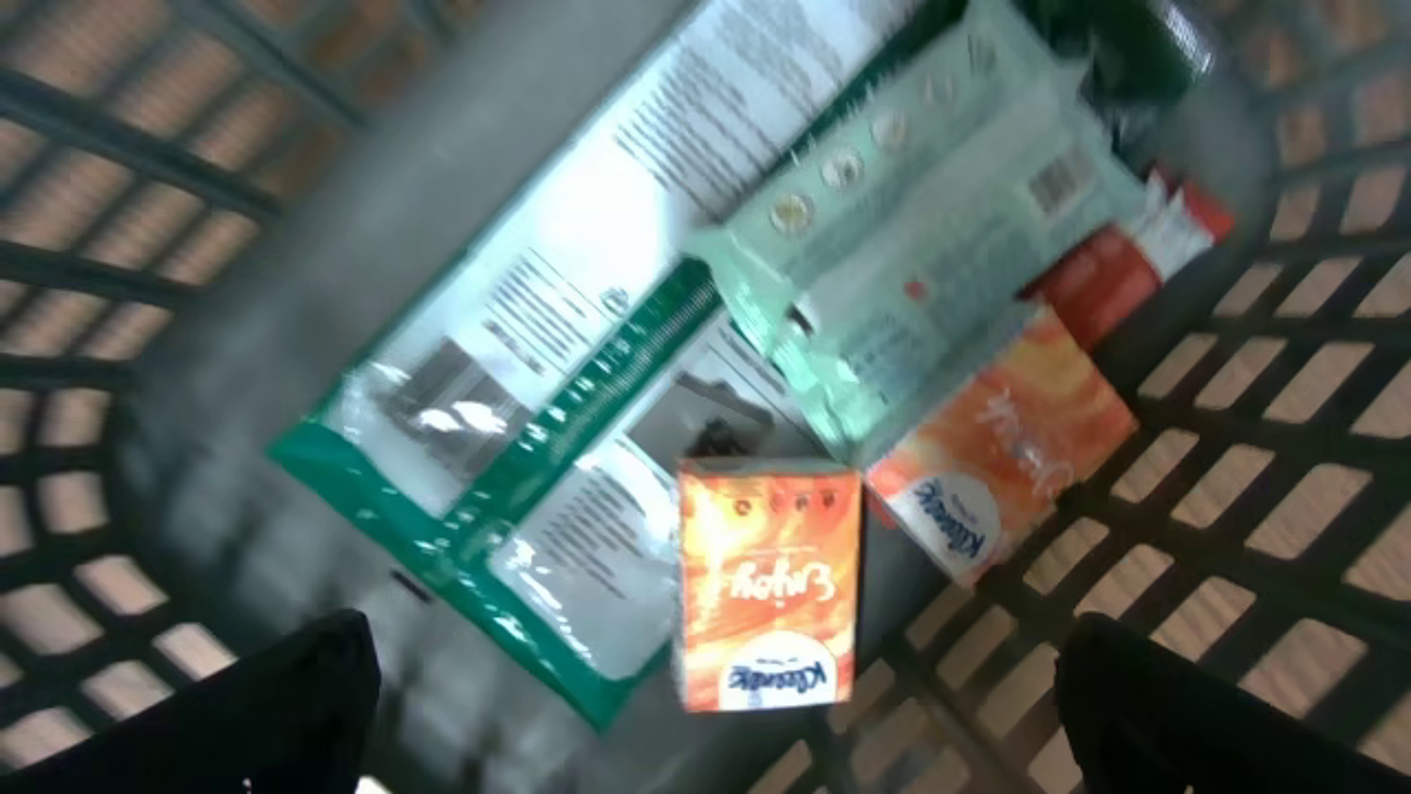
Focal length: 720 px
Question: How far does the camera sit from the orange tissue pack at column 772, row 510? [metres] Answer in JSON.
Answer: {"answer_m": 0.205}

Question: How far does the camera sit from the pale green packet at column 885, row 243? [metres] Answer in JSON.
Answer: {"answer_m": 0.211}

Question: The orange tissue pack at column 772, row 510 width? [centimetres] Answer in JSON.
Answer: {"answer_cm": 5.2}

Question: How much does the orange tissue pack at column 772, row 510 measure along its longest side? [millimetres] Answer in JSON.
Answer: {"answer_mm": 75}

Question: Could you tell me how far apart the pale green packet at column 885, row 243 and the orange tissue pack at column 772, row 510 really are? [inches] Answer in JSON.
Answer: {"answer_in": 3.3}

